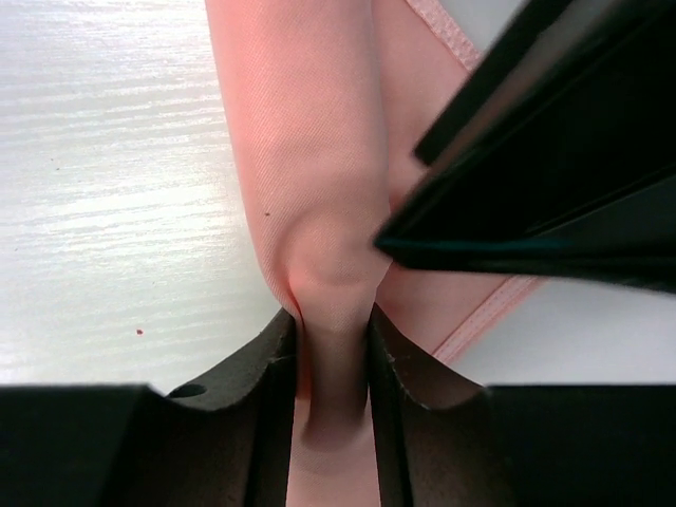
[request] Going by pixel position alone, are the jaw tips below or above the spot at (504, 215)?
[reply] below
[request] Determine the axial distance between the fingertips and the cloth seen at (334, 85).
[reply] roughly 2.7 centimeters
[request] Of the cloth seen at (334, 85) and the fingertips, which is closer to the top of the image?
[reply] the cloth seen at (334, 85)
